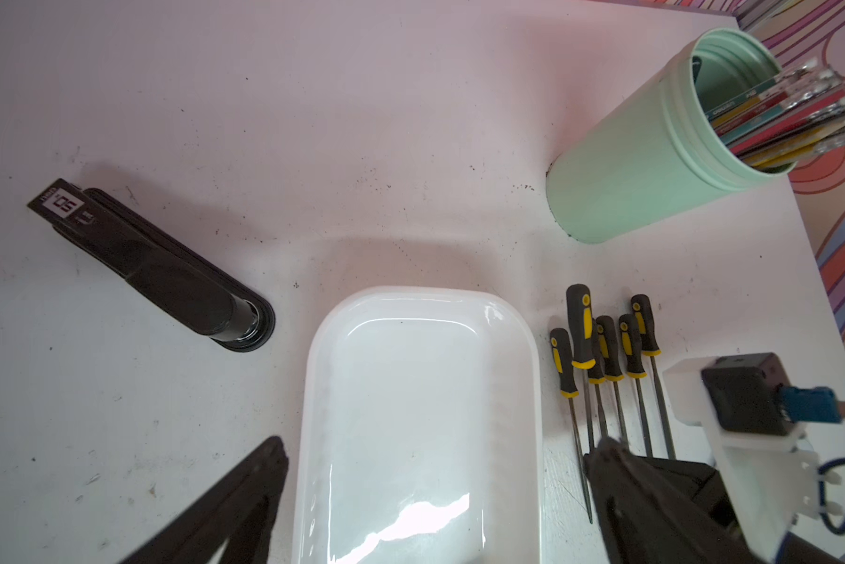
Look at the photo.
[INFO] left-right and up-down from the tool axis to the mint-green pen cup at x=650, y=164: 0.16 m to the right; 0.05 m up
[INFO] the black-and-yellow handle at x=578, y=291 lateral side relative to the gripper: Right
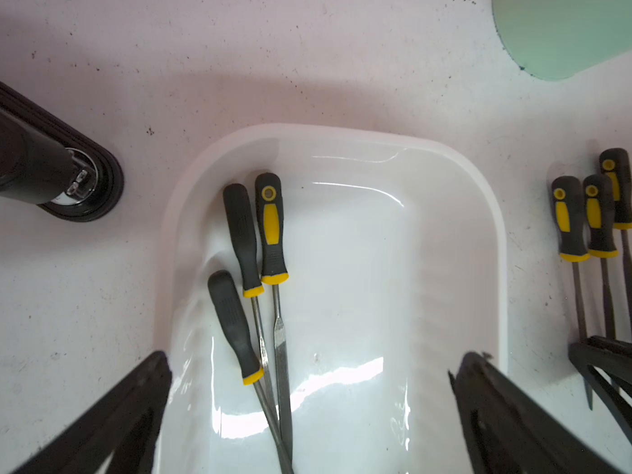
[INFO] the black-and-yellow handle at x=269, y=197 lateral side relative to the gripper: Left
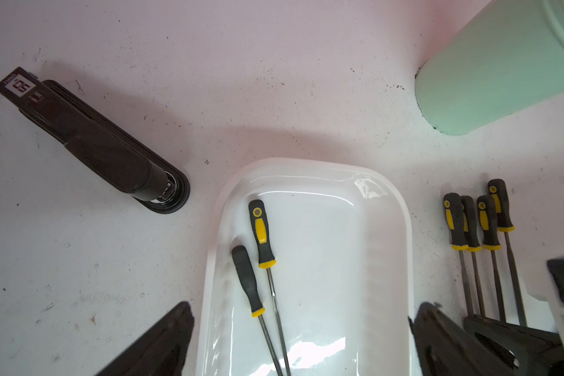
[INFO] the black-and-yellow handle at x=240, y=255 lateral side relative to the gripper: Left
